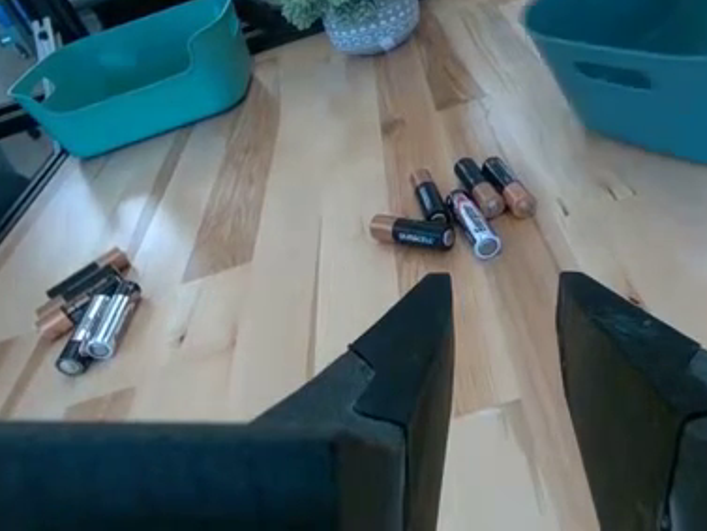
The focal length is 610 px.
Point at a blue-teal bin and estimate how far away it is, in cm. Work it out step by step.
Location: (169, 92)
Endpoints: (34, 116), (245, 42)
Span in the image = sqrt((245 - 34)^2 + (116 - 42)^2) = 224 px
Actual span: about 19.7 cm
Distance from the camera = focal length * actual span / span in the image = 610 * 19.7 / 224 = 53.6 cm
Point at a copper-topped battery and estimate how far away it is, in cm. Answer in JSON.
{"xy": [492, 203], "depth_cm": 33.2}
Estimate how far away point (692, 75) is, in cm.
27.0
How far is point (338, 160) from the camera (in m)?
0.44
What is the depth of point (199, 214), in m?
0.43
